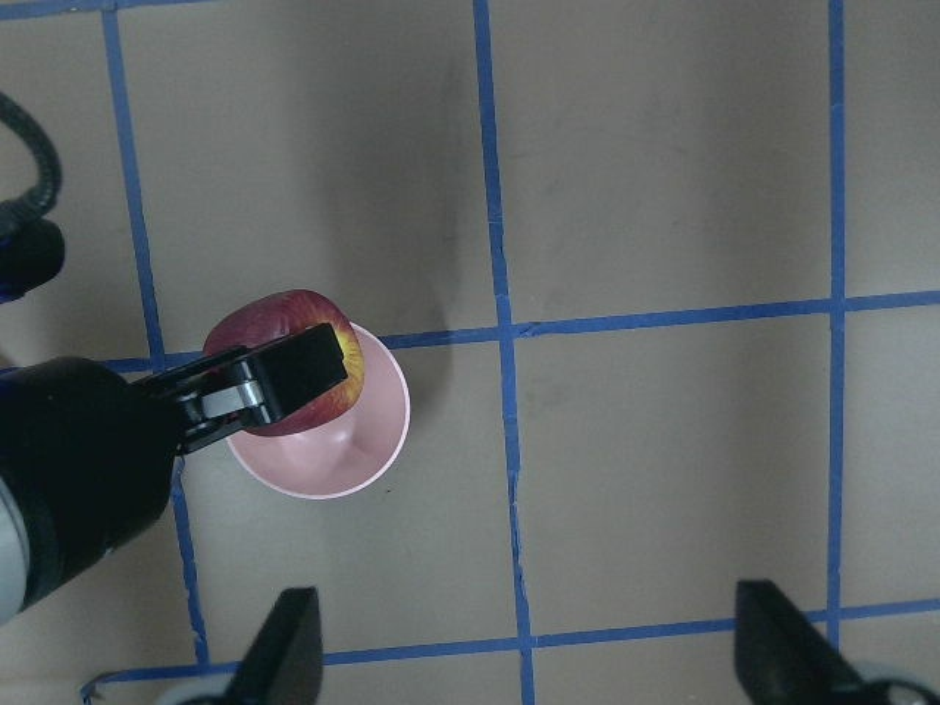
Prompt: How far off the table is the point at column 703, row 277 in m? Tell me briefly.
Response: Relative to the table, the height of the point at column 703, row 277 is 0.000 meters.

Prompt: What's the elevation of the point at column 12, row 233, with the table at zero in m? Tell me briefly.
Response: Measured up from the table, the point at column 12, row 233 is at 0.243 meters.

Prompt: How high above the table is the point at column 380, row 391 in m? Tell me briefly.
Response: Relative to the table, the height of the point at column 380, row 391 is 0.017 meters.

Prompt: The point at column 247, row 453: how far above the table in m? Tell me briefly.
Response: Measured up from the table, the point at column 247, row 453 is at 0.047 meters.

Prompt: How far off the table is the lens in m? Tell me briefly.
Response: The camera is 0.471 meters above the table.

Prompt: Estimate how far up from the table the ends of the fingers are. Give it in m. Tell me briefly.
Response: The fingertips are 0.322 meters off the table.

